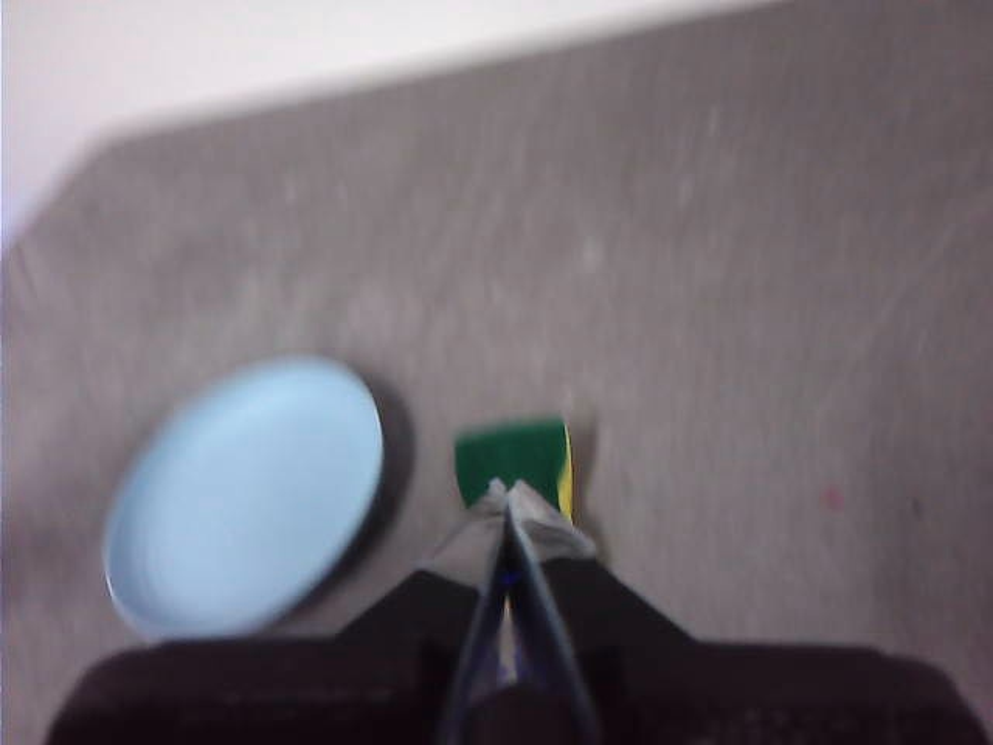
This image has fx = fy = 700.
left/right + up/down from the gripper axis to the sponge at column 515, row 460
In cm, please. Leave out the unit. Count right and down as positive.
(0.5, 11.4)
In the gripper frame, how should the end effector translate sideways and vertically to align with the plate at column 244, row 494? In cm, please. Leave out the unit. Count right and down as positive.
(-18.0, 18.0)
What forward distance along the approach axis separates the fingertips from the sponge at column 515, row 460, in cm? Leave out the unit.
22.7
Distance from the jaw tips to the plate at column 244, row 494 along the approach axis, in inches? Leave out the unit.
11.9
